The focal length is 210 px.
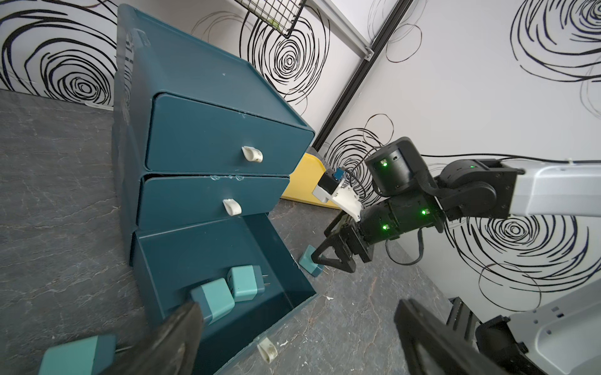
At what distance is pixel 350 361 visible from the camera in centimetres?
32.7

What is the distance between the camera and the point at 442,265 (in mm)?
667

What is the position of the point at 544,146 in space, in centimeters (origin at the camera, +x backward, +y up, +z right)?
(-51.9, 10.2, 60.9)

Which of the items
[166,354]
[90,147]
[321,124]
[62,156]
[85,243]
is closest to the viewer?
[166,354]

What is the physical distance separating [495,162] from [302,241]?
34.5 centimetres

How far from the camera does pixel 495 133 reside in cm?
57.8

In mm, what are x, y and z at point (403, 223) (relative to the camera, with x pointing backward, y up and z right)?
(-308, -46, 155)

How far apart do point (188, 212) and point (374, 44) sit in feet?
2.79

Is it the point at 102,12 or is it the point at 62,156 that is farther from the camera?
the point at 102,12

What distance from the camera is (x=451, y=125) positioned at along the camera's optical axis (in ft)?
2.11

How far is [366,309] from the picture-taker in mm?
418

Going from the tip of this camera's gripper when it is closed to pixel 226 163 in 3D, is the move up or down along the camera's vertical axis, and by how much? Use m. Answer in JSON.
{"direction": "up", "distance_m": 0.078}

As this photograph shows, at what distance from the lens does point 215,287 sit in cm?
27.0

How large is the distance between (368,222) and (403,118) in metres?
0.56

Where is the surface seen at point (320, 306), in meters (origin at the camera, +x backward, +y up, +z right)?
(-0.369, -0.192, 0.038)

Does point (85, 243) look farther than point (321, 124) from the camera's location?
No

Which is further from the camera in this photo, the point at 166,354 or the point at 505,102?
the point at 505,102

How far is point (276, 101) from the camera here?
0.30m

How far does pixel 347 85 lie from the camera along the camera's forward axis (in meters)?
0.86

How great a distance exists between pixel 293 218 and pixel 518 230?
594 millimetres

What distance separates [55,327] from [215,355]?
15.5 cm

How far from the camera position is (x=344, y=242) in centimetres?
32.8

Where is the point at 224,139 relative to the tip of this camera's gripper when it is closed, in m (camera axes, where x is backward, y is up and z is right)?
(-0.115, 0.098, -0.074)

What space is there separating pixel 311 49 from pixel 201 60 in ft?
1.73

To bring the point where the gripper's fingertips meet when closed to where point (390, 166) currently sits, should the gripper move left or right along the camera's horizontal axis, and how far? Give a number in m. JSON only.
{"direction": "right", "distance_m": 0.127}

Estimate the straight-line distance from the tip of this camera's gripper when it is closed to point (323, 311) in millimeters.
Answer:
311

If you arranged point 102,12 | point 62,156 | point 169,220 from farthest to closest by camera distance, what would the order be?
point 102,12 → point 62,156 → point 169,220
